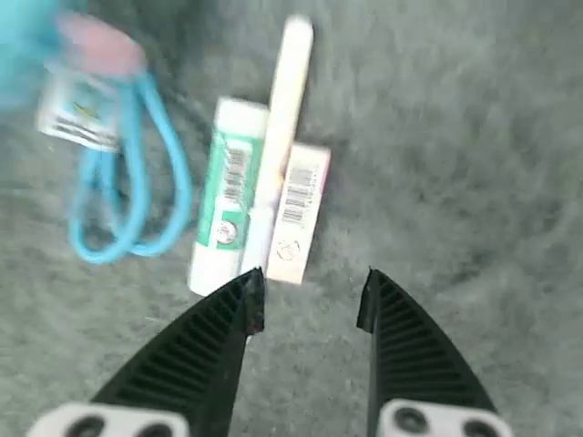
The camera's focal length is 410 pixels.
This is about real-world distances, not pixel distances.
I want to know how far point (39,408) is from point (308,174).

about 7.0 inches

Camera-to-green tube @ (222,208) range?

about 6.4 inches

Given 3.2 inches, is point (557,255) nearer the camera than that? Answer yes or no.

no

